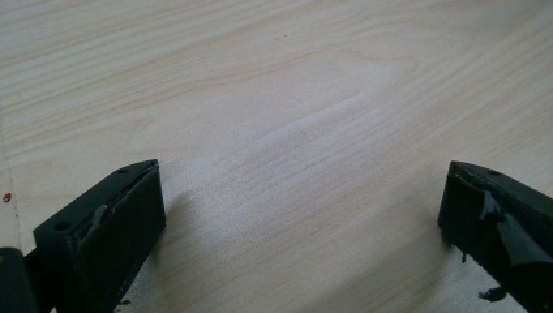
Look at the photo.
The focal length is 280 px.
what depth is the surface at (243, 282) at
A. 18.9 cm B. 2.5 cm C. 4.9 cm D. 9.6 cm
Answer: D
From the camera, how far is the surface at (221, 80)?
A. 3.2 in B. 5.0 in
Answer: B
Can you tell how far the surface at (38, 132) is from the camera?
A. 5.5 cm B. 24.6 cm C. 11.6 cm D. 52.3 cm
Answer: C
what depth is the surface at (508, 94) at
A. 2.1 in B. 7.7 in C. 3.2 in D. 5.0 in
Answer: D
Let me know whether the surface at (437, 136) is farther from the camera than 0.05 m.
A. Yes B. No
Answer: A
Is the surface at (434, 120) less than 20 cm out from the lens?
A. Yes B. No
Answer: A
